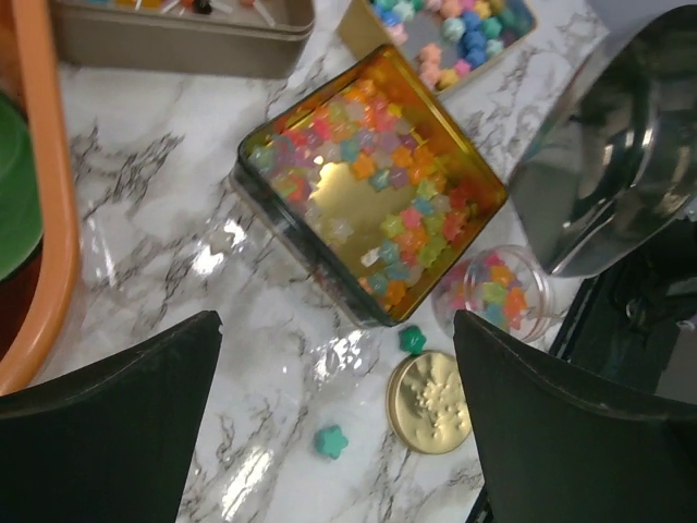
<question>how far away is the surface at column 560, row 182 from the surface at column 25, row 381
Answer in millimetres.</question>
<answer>288mm</answer>
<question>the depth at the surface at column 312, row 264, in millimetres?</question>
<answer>324mm</answer>
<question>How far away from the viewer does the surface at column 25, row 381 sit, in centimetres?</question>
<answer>12.2cm</answer>
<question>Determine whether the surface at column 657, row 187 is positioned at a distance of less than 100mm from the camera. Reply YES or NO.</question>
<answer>NO</answer>
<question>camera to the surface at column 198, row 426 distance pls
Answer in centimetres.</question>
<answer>12.8cm</answer>
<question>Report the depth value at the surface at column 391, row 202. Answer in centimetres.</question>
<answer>37.7cm</answer>
